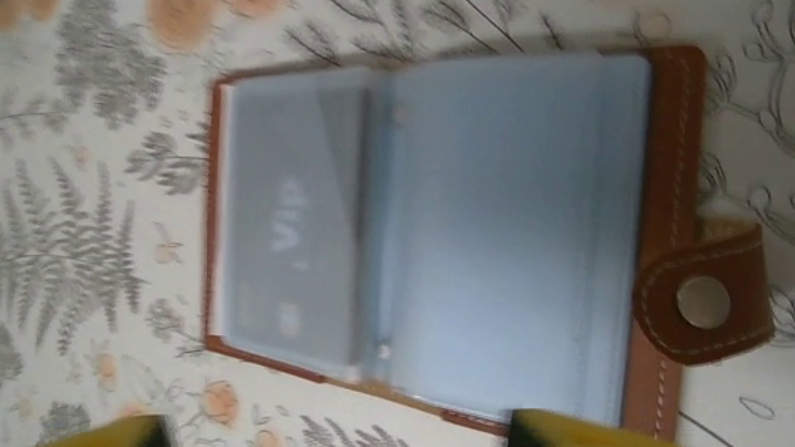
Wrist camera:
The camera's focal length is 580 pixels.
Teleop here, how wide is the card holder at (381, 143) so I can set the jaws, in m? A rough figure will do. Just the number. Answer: 0.10
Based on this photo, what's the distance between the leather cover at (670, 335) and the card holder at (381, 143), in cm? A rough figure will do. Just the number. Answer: 9
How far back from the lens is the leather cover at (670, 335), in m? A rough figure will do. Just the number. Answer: 0.11
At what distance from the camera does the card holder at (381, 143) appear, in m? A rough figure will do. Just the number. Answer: 0.17
